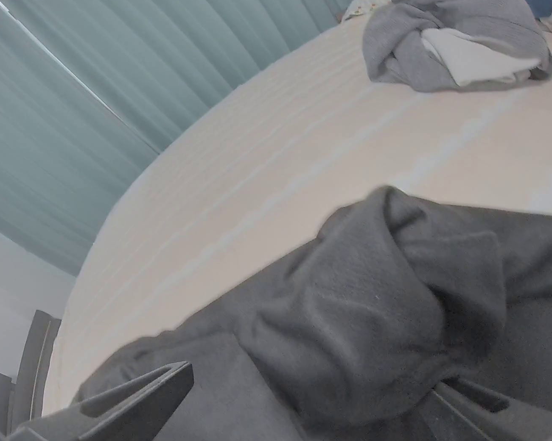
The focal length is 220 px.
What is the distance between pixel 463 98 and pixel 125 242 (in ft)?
2.08

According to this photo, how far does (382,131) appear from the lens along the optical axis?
18.3 centimetres

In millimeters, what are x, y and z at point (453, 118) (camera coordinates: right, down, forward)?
(147, -92, 147)

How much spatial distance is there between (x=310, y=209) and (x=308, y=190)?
0.073 ft

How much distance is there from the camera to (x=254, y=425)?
8.7cm

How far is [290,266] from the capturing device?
13.8cm

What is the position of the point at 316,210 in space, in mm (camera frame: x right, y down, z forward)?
(31, -8, 167)

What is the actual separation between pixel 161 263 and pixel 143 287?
0.04m

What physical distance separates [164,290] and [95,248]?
840 mm

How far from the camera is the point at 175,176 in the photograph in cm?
50.1

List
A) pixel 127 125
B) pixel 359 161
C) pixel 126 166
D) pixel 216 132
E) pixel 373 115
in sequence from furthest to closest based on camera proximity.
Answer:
pixel 126 166 → pixel 127 125 → pixel 216 132 → pixel 373 115 → pixel 359 161

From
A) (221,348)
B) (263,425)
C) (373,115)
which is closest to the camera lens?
(263,425)

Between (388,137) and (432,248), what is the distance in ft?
0.47

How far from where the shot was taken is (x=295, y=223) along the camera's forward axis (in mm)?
171

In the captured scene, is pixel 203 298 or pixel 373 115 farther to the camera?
pixel 373 115

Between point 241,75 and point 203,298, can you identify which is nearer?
point 203,298

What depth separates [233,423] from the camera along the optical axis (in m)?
0.09

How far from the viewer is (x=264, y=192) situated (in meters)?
0.23

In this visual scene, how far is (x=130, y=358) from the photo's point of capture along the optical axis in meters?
0.18

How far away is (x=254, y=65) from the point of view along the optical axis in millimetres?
1134

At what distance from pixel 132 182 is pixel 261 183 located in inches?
59.74

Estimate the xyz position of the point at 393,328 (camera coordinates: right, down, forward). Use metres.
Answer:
(0.039, 0.035, 0.061)

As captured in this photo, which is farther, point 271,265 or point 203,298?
point 203,298
